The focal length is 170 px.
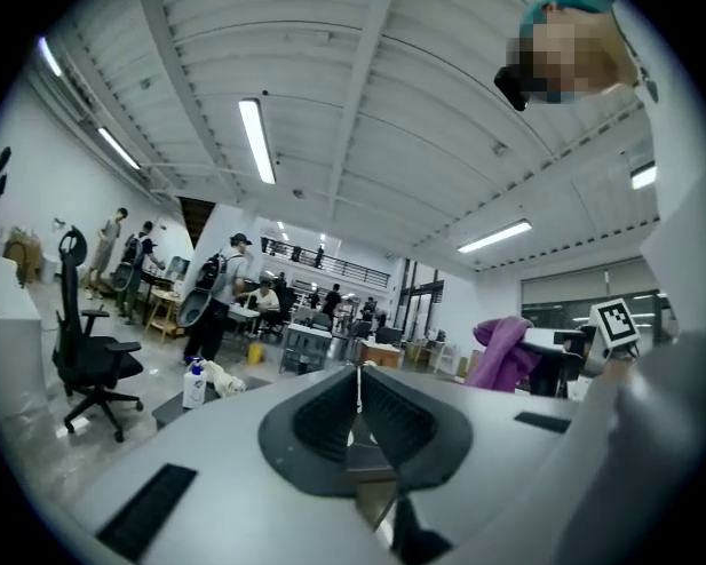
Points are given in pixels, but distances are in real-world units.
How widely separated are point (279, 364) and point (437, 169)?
140.55 inches

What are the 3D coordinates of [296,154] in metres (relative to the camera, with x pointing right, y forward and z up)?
(-0.694, 1.808, 1.586)

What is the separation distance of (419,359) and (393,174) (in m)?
4.320

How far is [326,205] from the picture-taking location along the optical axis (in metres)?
2.806

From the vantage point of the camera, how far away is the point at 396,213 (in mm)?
2586

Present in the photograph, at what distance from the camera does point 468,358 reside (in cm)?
339.1

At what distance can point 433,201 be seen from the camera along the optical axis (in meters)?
2.105

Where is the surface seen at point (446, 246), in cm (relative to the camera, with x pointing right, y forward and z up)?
(178.0, 302.4, 68.5)

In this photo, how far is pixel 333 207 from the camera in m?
2.586

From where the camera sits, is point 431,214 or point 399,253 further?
point 399,253

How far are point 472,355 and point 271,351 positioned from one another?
4.150 metres

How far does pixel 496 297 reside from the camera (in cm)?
317.3

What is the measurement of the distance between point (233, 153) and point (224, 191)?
1.209 metres

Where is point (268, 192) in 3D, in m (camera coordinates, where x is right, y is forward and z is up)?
(-1.508, 2.708, 1.606)

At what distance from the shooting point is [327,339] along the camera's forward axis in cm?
263.5

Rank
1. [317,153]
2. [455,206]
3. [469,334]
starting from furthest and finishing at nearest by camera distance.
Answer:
1. [469,334]
2. [455,206]
3. [317,153]

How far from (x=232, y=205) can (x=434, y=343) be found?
558.5cm

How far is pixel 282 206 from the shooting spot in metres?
2.982

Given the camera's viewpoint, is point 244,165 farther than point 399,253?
No

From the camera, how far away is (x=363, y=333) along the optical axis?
3848 millimetres

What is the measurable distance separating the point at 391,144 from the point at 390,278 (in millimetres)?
3774

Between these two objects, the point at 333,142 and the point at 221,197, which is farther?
the point at 221,197

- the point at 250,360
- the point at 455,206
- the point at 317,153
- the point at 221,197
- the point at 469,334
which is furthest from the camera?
the point at 469,334
